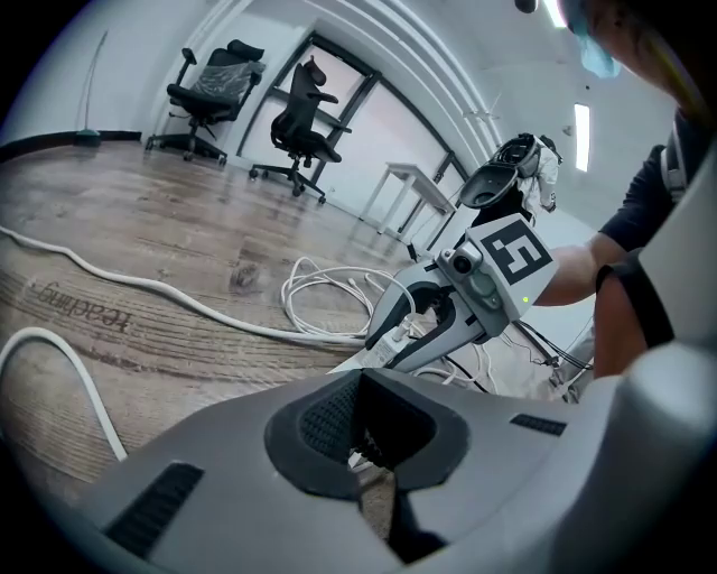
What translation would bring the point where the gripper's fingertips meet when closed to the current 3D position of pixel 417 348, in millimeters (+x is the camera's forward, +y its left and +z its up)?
(41, -46, -4)

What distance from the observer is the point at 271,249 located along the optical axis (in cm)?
34.0

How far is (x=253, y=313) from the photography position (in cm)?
18.9

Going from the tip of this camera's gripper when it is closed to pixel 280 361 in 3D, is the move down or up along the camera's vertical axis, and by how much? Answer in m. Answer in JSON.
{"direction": "down", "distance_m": 0.024}

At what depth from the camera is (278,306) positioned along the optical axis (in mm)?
221

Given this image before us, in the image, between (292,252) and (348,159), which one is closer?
(292,252)

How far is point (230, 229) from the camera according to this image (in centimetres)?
31.1

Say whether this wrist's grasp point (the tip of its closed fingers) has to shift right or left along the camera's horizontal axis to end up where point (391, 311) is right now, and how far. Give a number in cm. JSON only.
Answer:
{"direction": "right", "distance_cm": 2.4}

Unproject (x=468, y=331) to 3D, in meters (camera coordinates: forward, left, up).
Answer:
(0.146, -0.105, -0.043)

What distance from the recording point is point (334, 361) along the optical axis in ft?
0.64

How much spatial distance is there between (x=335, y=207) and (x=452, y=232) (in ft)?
8.72

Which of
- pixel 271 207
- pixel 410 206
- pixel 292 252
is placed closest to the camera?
pixel 292 252

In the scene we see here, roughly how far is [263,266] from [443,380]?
37.1 centimetres

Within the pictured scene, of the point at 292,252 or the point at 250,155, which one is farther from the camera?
the point at 250,155

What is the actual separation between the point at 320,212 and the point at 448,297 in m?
1.07

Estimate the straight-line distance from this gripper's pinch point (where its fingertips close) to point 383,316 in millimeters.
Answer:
67

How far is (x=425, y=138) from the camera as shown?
204.2cm

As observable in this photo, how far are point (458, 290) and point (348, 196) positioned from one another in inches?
96.13

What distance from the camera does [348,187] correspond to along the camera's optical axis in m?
2.15

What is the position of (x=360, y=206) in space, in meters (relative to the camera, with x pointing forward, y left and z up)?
(2.383, 0.007, 1.200)

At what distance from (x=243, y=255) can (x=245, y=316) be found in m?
0.15

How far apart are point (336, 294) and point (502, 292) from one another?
0.864ft

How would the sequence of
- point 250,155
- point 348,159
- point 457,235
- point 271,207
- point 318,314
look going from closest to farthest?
point 318,314, point 271,207, point 250,155, point 348,159, point 457,235

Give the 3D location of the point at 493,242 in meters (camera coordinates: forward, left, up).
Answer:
(0.138, -0.129, 0.043)

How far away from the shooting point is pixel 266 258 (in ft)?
0.98

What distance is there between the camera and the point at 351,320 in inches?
10.98

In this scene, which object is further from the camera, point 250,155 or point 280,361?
point 250,155
